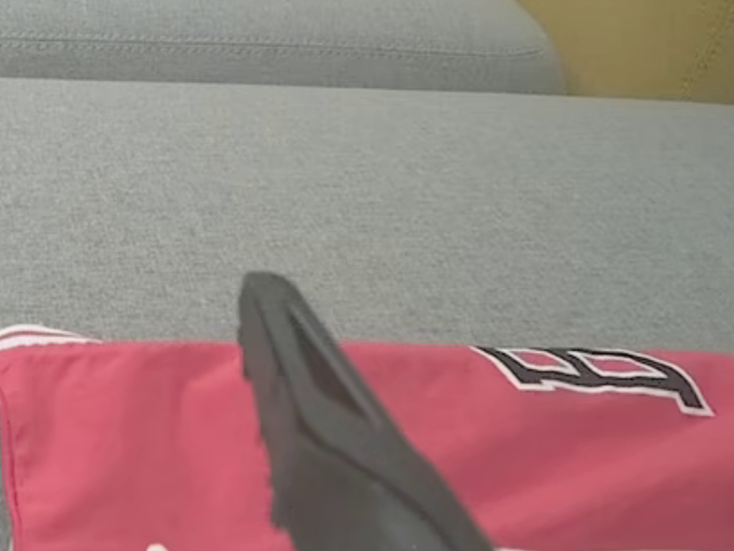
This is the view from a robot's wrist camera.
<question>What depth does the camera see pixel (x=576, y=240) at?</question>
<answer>about 389 mm</answer>
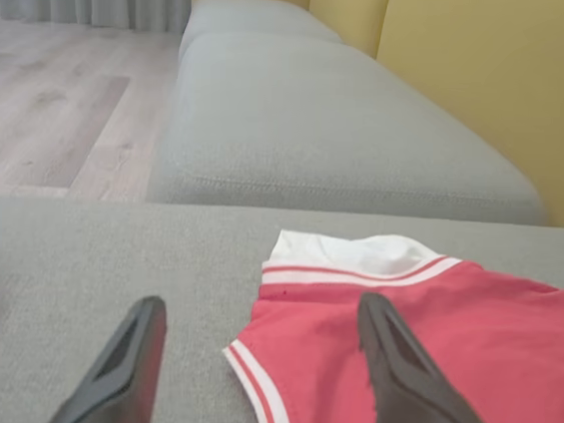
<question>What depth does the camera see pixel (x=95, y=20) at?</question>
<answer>about 3550 mm</answer>
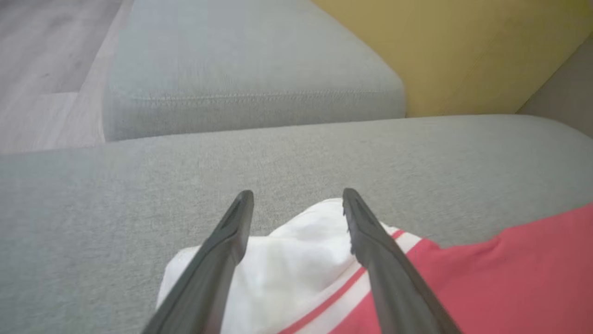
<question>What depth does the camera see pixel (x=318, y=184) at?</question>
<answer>about 189 mm</answer>
